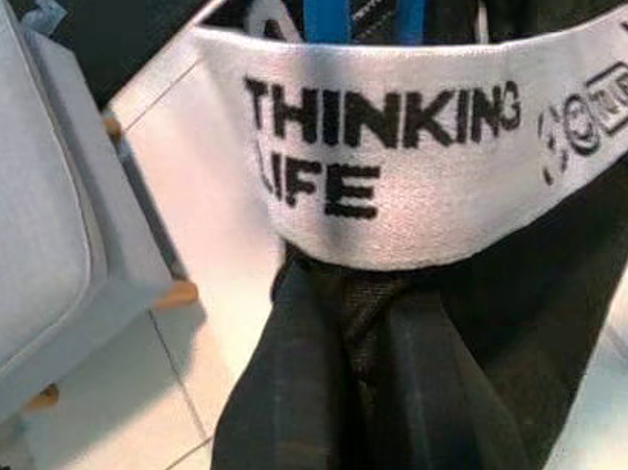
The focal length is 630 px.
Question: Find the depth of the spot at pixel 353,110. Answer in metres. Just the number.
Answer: 0.070

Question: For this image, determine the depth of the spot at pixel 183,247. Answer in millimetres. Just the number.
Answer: 938

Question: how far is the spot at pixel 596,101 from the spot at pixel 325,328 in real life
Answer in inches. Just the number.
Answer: 2.5

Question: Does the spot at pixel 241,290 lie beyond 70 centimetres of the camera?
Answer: Yes.

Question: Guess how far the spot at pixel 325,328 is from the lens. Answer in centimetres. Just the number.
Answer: 7.5

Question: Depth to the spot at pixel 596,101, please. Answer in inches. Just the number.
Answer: 4.1

